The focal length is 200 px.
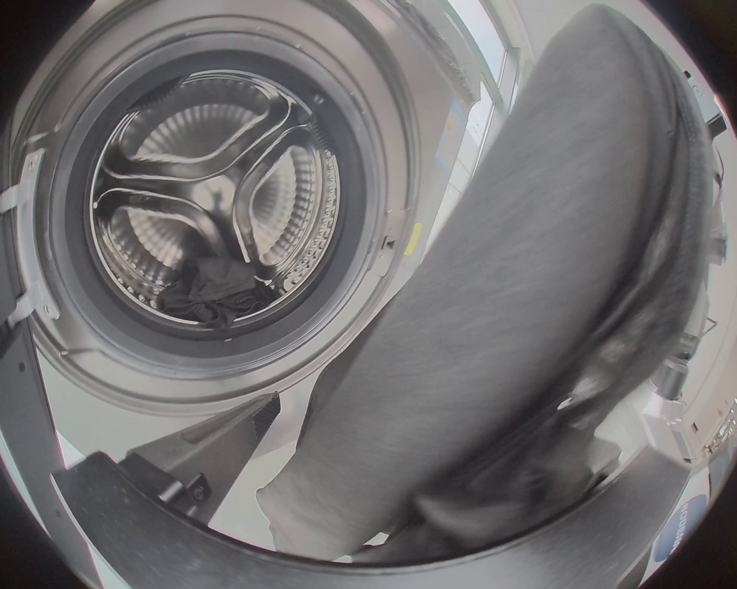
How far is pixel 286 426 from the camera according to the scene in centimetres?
31.7

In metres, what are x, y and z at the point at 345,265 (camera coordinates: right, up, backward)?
(-0.029, 0.037, -0.257)

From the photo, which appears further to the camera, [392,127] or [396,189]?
[396,189]

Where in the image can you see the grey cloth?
[499,322]

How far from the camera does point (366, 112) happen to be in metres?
0.156

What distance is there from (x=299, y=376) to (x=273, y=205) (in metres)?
0.381

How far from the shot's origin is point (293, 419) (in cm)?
32.4

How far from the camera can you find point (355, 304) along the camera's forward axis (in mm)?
290

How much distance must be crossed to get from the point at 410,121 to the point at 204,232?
41.4 centimetres

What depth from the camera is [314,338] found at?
0.263 meters

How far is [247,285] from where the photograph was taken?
274 mm

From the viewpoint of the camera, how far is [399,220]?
26.7cm

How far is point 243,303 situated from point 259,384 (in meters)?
0.117

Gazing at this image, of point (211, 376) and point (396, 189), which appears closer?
point (211, 376)

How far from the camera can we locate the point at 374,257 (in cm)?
27.1

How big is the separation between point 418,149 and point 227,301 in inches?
12.97

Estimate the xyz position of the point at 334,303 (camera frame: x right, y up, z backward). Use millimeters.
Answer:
(-44, -14, -259)
